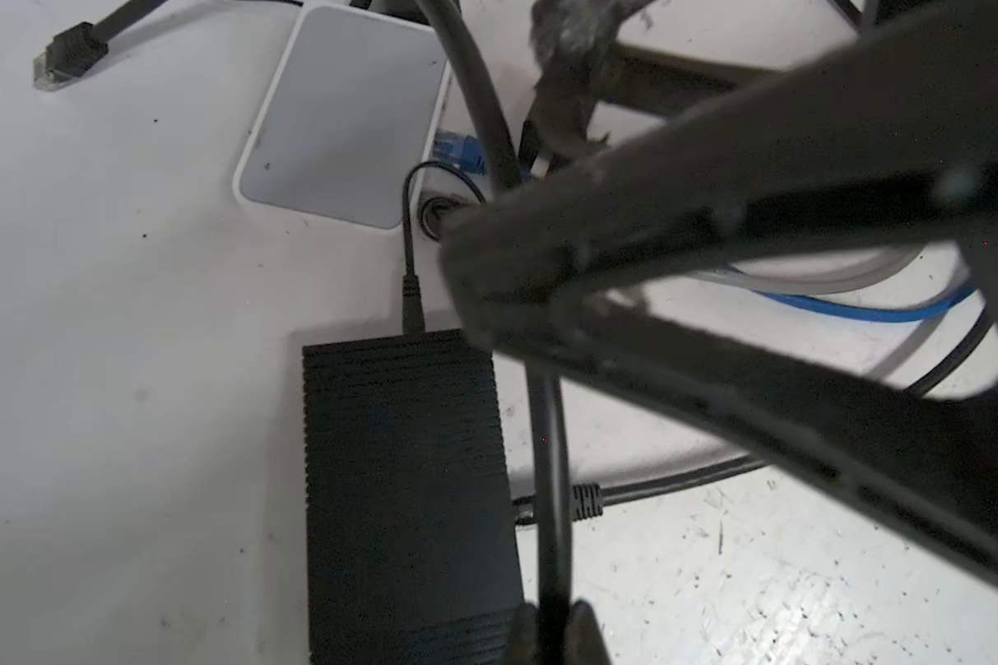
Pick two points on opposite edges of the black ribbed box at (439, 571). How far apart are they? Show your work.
Actual size: about 6.5 cm
Edge pixels: (308, 575), (519, 570)
Size in the image = sqrt((519 - 308)^2 + (575 - 570)^2) = 211 px
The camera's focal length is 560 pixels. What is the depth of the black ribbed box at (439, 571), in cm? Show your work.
Distance = focal length * actual size / size in the image = 560 * 6.5 / 211 = 17.3 cm
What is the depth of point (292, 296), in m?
0.22
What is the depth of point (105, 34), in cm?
22.2
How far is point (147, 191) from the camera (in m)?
0.23
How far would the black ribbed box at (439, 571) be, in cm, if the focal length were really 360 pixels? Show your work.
Distance = focal length * actual size / size in the image = 360 * 6.5 / 211 = 11.1 cm
